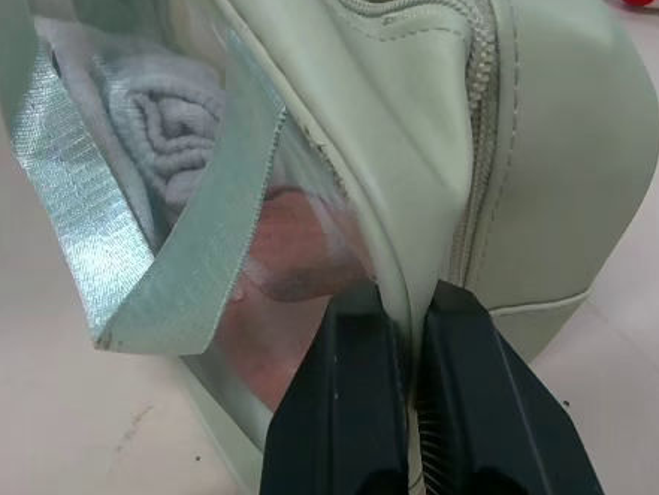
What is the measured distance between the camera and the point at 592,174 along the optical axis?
0.380 feet

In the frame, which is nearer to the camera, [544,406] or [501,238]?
[544,406]

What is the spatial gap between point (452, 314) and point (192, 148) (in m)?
0.129

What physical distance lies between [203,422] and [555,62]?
0.154 m

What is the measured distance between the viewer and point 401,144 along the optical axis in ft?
0.280

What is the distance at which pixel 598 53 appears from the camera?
104 mm

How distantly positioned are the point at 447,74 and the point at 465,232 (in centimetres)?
3.2

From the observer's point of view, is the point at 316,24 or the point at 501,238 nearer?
the point at 316,24

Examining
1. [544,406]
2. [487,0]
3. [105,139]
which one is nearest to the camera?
[544,406]

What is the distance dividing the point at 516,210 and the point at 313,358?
0.059 m

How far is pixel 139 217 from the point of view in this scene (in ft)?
0.554

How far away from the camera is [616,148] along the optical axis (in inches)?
4.51

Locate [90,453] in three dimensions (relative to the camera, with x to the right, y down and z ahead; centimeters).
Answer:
(-7.5, 6.5, 18.6)

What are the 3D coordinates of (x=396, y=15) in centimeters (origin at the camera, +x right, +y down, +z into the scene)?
(1.2, -4.0, 10.0)

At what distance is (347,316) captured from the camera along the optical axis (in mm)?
77

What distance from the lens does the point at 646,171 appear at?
12.2cm

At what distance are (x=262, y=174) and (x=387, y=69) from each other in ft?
0.088

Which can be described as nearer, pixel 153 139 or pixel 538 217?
pixel 538 217

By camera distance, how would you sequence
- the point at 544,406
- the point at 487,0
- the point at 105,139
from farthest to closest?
the point at 105,139, the point at 487,0, the point at 544,406

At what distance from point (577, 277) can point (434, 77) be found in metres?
0.071

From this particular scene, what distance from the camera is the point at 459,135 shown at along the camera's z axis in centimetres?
9.2

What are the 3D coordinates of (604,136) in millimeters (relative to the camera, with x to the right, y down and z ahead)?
(53, -21, 112)

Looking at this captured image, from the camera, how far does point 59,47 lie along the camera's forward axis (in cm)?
18.2
